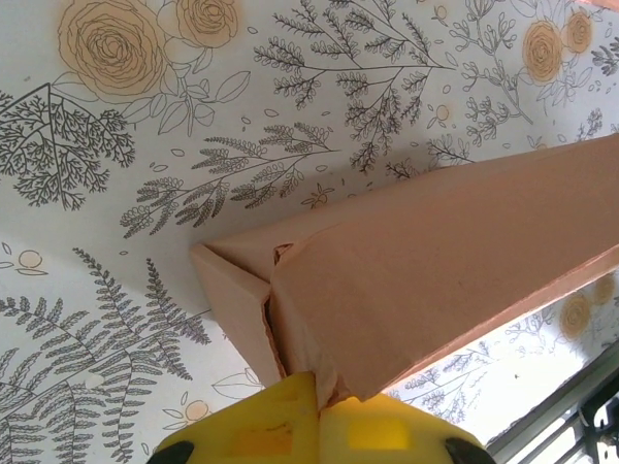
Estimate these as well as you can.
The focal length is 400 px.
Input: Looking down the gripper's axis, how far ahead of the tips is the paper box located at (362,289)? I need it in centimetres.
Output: 0.9 cm
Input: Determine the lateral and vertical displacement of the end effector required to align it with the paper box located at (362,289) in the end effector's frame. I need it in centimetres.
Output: Right 1.0 cm, up 2.3 cm
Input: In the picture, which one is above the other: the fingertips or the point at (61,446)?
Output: The fingertips
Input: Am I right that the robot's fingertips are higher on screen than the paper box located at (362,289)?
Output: No
